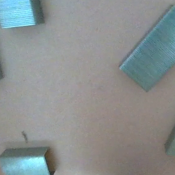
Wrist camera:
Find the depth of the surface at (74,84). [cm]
8.9 cm.
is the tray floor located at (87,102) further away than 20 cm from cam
No.
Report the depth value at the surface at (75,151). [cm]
10.0 cm.
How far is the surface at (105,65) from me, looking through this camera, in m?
0.085 m.
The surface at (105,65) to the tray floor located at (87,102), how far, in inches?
0.6 in.
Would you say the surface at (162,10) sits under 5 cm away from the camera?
No.
